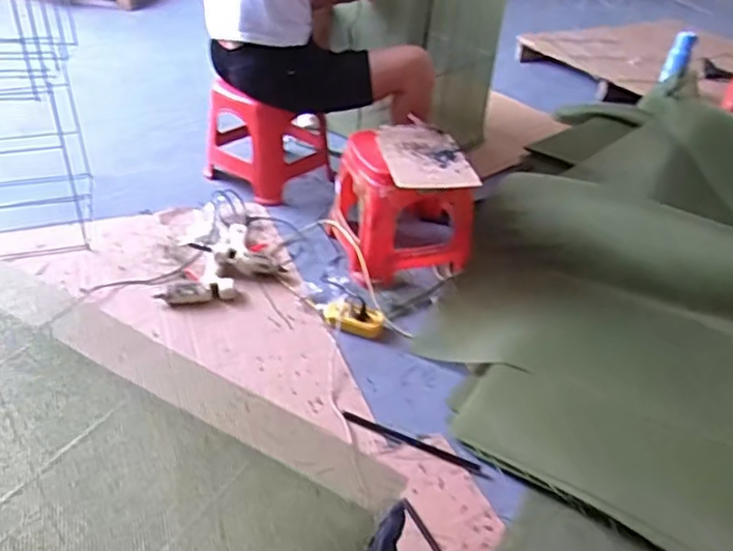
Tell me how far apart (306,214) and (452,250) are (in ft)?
1.441

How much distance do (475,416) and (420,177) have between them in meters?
0.499

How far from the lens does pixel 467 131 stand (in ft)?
6.851

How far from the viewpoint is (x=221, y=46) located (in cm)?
164.1

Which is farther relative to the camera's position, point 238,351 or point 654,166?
point 654,166

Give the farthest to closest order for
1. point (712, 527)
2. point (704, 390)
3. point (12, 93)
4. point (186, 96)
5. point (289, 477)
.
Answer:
point (186, 96)
point (12, 93)
point (704, 390)
point (712, 527)
point (289, 477)

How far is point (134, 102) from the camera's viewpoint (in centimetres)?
247.1

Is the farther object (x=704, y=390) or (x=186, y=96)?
(x=186, y=96)

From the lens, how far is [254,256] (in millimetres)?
1470

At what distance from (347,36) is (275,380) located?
1.136 metres

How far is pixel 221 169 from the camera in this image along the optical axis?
5.992 ft

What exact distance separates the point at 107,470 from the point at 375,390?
2.804 feet

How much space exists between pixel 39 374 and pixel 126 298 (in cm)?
97.3

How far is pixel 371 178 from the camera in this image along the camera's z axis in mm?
1395

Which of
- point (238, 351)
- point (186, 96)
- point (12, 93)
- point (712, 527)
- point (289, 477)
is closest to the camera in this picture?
point (289, 477)

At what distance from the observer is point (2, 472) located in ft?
1.283

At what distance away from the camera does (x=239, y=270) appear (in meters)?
1.462

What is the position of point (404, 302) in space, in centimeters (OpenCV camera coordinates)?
(8.3, 6.0, 139.1)

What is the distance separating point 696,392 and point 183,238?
1.166m

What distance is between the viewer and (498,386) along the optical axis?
1.190 metres

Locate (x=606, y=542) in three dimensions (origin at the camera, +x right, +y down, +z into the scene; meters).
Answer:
(0.364, 0.405, 0.959)

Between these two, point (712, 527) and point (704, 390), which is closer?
point (712, 527)

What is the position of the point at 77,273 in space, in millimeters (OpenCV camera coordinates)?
(-669, -4, 1459)
